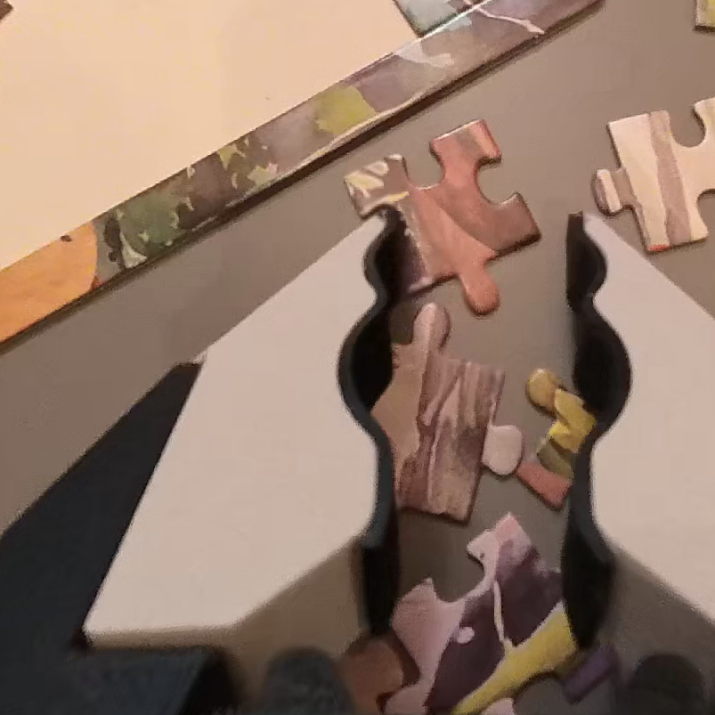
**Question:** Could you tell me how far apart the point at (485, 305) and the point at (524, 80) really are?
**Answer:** approx. 5.4 cm

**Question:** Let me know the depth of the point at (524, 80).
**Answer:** approx. 15.4 cm

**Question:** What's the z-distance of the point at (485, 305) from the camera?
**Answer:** approx. 14.8 cm

